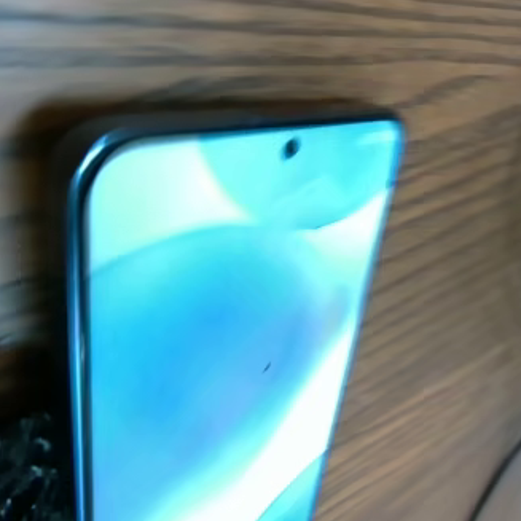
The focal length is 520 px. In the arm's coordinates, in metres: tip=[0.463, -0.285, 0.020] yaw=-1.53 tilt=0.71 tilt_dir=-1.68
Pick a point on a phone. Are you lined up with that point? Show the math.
Phone: at (228, 203)
Going straight down, the gripper lands at: (258, 360)
Gap right in the image: about -0.003 m
Gap up in the image: about 0.038 m
Image right, in the arm's axes = (cos(yaw), sin(yaw)) = (cos(-1.53), sin(-1.53)) = (0.041, -0.999)
Image up, in the arm's axes = (-sin(yaw), cos(yaw)) = (0.999, 0.041)
Move = gap right * image right + gap up * image up = -0.003 * (0.041, -0.999) + 0.038 * (0.999, 0.041) = (0.038, 0.005) m
New position = tip + move = (0.463, -0.285) + (0.038, 0.005) = (0.501, -0.280) m
Distance to move = sqrt(0.038^2 + 0.005^2) = 0.038 m
Lined up (within 0.02 m)? 0.038 >= 0.02, so no
